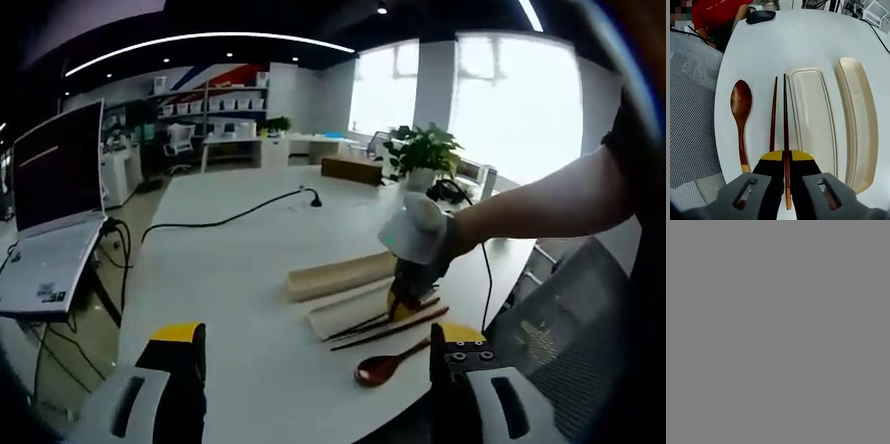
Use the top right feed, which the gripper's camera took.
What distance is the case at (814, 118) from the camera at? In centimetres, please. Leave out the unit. 13.2
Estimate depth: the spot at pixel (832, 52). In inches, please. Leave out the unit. 6.0
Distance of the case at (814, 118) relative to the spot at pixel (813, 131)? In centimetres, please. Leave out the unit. 1.8
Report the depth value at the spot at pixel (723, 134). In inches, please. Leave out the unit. 5.8
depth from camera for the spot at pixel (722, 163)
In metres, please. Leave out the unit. 0.137
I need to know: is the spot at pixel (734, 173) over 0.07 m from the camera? yep
